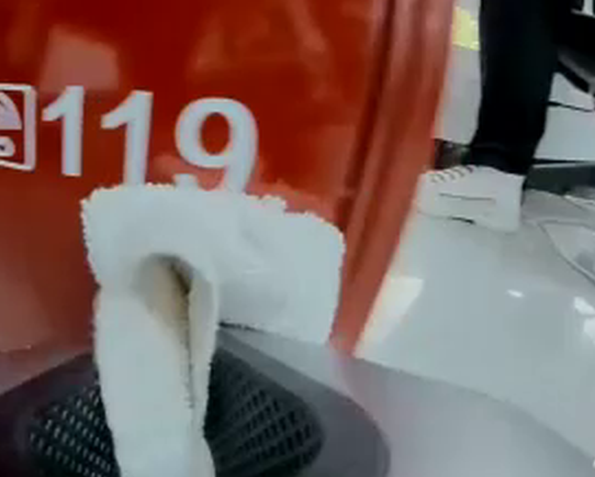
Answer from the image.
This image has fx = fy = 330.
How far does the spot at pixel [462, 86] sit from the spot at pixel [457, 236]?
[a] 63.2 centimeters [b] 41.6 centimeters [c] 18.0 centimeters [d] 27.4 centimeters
a
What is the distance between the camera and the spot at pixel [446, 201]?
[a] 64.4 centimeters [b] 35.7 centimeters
a
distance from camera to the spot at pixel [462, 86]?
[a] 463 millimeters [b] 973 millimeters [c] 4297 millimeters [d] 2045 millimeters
b
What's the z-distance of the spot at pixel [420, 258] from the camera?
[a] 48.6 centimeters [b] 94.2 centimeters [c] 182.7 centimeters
a
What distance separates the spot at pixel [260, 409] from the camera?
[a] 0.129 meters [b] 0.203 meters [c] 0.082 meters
c
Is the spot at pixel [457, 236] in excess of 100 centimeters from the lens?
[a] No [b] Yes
a
